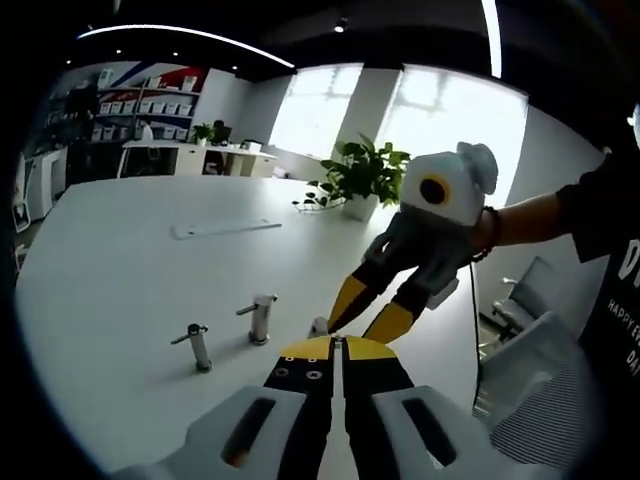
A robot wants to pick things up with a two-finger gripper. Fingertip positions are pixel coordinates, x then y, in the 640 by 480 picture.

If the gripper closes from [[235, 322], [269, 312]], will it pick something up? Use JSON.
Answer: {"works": false, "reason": "too_narrow"}

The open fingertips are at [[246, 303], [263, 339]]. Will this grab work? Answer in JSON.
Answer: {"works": true}

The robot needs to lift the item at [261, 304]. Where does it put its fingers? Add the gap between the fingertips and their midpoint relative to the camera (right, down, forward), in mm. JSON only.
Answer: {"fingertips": [[221, 325], [281, 309]], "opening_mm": 77, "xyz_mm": [-89, 83, 214]}

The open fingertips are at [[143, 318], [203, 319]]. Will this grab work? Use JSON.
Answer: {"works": false, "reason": "misses"}

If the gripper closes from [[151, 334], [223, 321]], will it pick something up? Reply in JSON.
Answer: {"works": false, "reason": "misses"}

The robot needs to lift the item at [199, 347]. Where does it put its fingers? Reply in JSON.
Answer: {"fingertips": [[173, 366], [219, 338]]}

